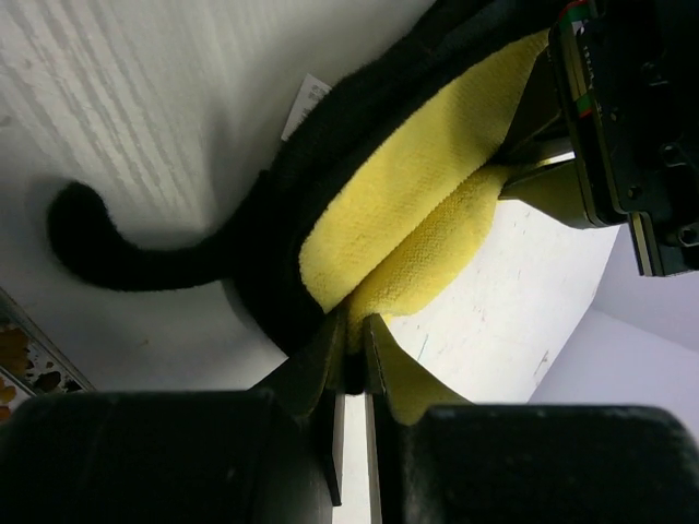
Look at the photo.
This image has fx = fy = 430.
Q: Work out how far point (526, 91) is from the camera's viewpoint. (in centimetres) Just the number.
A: 14.2
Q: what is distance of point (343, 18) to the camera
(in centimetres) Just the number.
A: 11.8
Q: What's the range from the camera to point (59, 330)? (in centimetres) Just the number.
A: 9.3
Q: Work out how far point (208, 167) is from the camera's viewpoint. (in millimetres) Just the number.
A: 105
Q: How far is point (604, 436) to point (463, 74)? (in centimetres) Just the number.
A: 13.0
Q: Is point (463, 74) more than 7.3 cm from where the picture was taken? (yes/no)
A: Yes.
